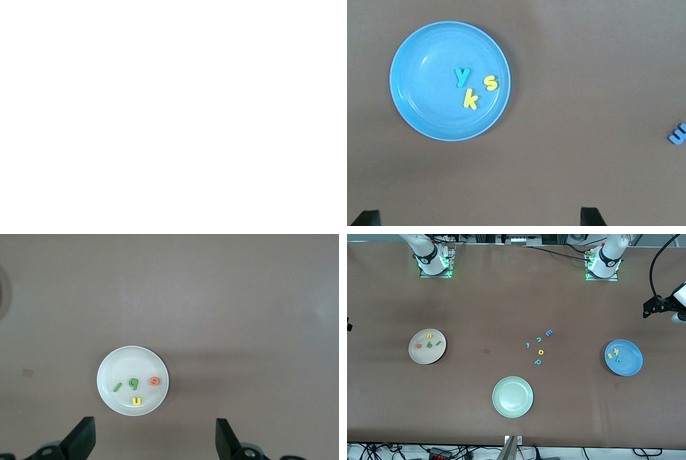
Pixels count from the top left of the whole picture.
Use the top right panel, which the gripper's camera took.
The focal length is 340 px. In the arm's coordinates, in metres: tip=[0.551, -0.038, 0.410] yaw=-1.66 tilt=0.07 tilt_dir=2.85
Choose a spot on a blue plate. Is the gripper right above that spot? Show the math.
Blue plate: at (423, 76)
Spot straight below the gripper: (500, 88)
Gap right in the image ≈ -0.128 m
Gap up in the image ≈ 0.021 m
Image right, in the arm's axes = (cos(yaw), sin(yaw)) = (cos(-1.66), sin(-1.66)) = (-0.089, -0.996)
Image up, in the arm's axes = (-sin(yaw), cos(yaw)) = (0.996, -0.089)
Move = gap right × image right + gap up × image up = -0.128 × (-0.089, -0.996) + 0.021 × (0.996, -0.089) = (0.032, 0.126) m
New position = tip + move = (0.551, -0.038) + (0.032, 0.126) = (0.583, 0.088) m
Distance to move = √(0.032² + 0.126²) = 0.130 m
Lined up (within 0.02 m)? 0.130 ≥ 0.02, so no
